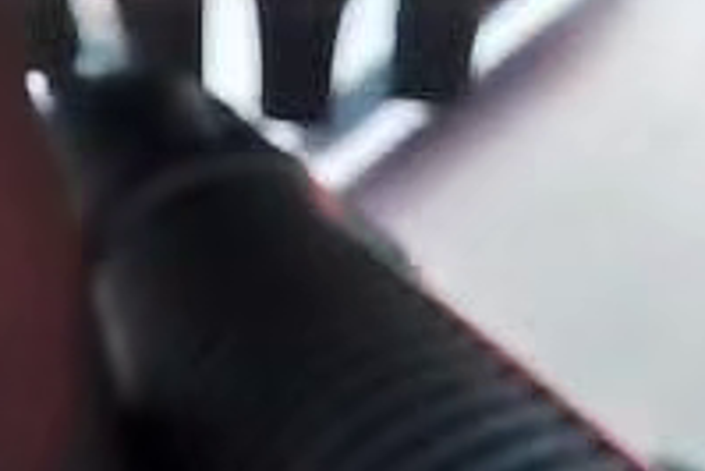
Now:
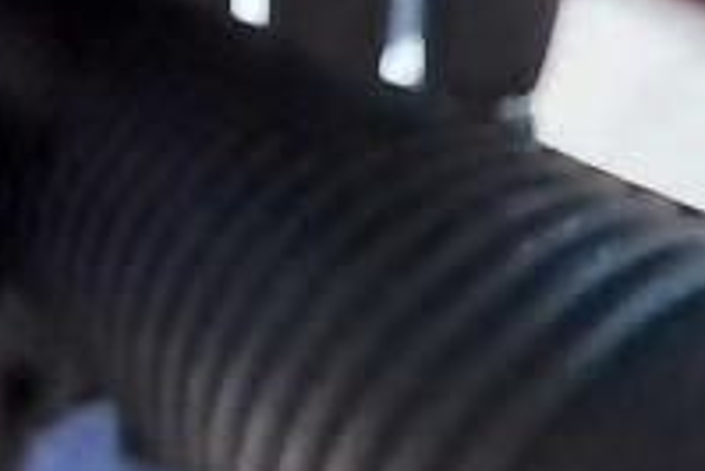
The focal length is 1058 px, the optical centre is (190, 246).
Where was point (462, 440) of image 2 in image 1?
on the gripper
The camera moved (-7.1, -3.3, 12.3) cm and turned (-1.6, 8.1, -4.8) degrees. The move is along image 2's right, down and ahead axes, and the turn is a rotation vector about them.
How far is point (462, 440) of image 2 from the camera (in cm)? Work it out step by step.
Match in image 1: it moves with the camera, so can't triangulate
Depth by eye: about 6.0 cm
